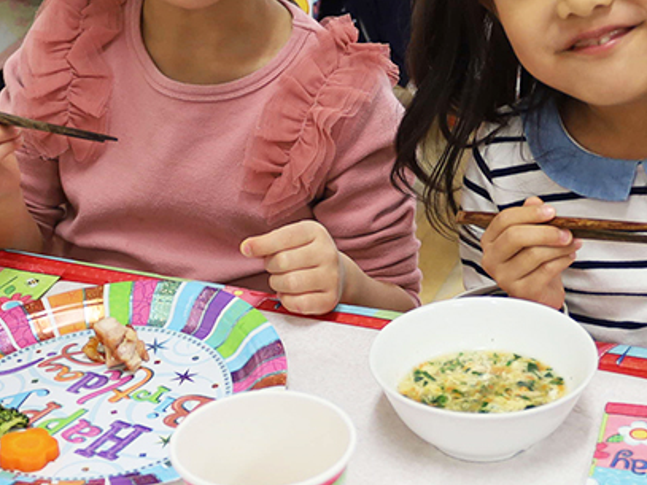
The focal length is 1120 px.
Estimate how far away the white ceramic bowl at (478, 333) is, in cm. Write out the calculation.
Endpoints: (370, 367), (597, 367)
Actual span ≈ 19.3 cm
Apparent span = 597 - 370 = 227 px
Depth = focal length * actual span / apparent span = 1120 * 19.3 / 227 = 95.2 cm
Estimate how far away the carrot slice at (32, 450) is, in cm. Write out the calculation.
Endpoints: (0, 449), (59, 450)
Actual span ≈ 4.6 cm
Apparent span = sqrt((59 - 0)^2 + (450 - 449)^2) = 59 px
Depth = focal length * actual span / apparent span = 1120 * 4.6 / 59 = 87.3 cm
